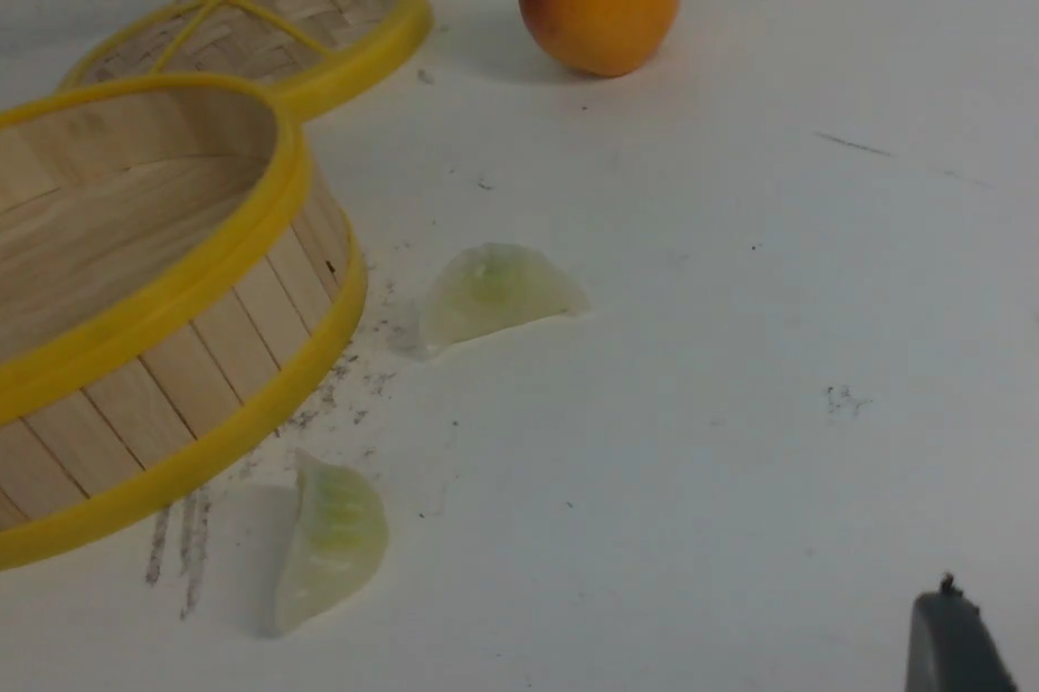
Looking at this photo, what's the depth of the pale dumpling at (498, 288)? A rough figure will do.
Answer:
Approx. 368 mm
The pale dumpling at (498, 288): how long? A rough figure will do.
Answer:
Approx. 51 mm
Verify: width of the pale dumpling at (498, 288) > 15 mm?
Answer:
Yes
